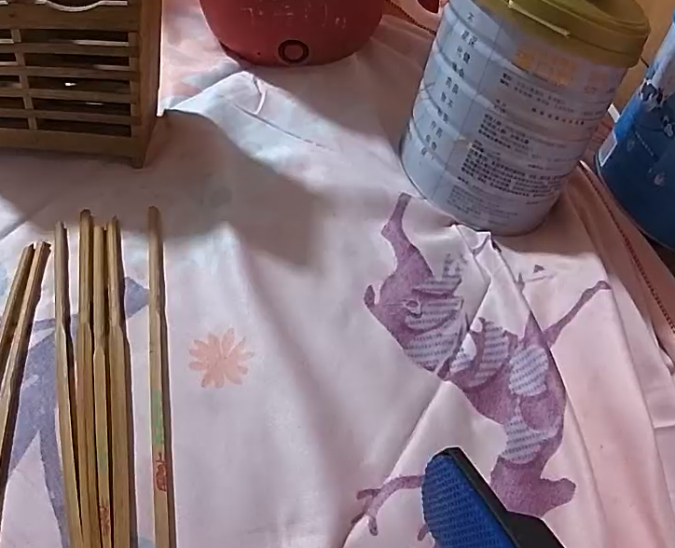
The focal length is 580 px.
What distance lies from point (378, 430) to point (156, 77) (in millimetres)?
259

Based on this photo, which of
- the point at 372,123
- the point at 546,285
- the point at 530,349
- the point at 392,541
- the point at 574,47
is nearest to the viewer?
the point at 392,541

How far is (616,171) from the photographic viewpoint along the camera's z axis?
0.44m

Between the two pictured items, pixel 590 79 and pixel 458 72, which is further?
pixel 458 72

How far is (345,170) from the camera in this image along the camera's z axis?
393mm

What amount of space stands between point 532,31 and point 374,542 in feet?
0.89

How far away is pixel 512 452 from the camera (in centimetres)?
28.8

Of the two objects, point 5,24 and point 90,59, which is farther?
point 90,59

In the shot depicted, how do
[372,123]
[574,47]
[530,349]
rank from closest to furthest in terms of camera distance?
[574,47] < [530,349] < [372,123]

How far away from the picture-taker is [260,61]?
439mm

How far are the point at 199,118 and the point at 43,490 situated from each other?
0.26 m

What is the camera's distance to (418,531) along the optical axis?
252mm

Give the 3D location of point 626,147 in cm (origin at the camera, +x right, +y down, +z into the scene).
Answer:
(24.3, -10.2, 42.4)

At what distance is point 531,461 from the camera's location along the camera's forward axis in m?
0.28

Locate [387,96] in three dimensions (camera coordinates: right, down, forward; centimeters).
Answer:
(4.5, -14.2, 45.0)

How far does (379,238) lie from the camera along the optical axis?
14.29 inches

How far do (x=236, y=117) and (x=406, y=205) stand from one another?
13.7cm

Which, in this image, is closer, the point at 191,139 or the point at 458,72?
the point at 458,72

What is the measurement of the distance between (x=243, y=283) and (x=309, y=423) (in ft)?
0.28

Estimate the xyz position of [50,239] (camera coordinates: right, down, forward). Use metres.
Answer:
(-0.165, -0.021, 0.304)

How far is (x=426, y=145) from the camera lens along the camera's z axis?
0.38 metres

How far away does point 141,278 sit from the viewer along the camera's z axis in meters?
0.30

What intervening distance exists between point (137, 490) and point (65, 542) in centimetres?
4.1
